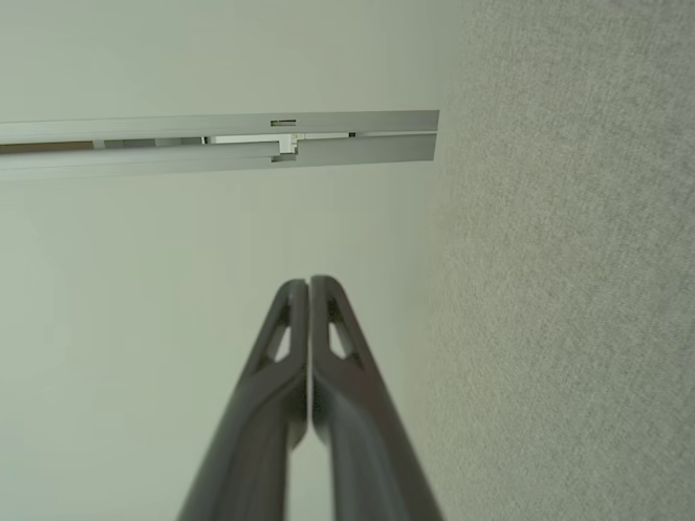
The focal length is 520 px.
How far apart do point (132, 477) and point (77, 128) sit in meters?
0.747

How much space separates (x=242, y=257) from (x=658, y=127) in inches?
26.71

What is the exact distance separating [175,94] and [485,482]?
0.568 m

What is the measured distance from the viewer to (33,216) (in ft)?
2.265

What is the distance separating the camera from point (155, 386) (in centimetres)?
91.2

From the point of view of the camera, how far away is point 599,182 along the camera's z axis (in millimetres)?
208

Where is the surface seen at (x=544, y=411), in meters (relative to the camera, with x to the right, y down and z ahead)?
(0.093, 0.072, 0.256)

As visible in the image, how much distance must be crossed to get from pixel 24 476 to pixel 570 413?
3.656ft

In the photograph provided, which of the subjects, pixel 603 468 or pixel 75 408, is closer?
pixel 603 468

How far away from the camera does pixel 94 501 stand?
3.466 feet

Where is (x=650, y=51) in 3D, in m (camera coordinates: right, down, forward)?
(0.101, -0.070, 0.179)

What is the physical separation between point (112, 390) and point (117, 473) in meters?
0.241

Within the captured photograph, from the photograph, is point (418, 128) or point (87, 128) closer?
point (87, 128)

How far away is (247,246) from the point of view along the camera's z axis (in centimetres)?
79.2

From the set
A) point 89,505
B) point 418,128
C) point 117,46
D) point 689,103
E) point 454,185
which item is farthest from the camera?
point 89,505

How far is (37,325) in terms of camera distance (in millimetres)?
790

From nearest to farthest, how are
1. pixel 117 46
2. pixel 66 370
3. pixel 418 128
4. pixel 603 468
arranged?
pixel 603 468 → pixel 117 46 → pixel 418 128 → pixel 66 370

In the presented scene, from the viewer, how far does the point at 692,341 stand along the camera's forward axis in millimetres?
170

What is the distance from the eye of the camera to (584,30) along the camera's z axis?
0.212 m

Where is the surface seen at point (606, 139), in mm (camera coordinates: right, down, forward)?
(97, -45, 202)

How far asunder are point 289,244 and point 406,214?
0.185m

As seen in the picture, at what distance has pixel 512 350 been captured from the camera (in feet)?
0.935

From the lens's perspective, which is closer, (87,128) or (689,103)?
(689,103)
